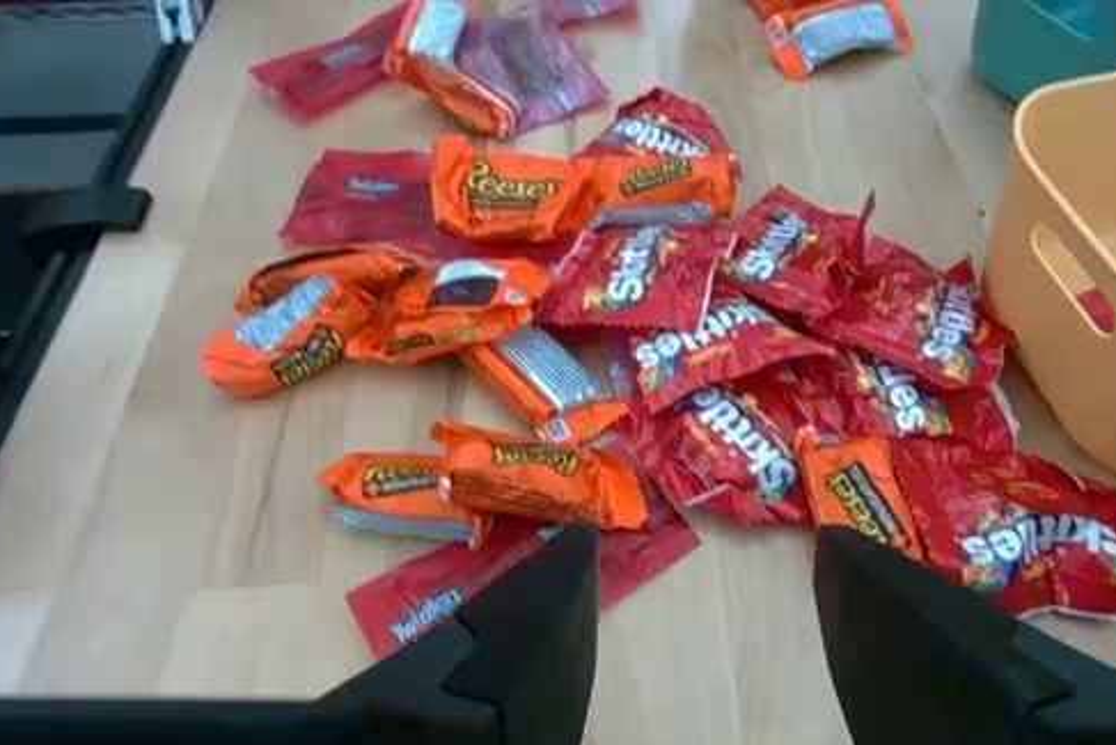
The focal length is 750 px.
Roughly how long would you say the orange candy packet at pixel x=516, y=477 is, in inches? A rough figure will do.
Estimated 3 inches.
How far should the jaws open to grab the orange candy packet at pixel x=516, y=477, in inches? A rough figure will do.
About 1 inch across.
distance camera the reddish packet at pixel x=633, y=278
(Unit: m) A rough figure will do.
The depth is 0.30 metres.
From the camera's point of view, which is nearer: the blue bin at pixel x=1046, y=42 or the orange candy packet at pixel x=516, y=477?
Should be the orange candy packet.
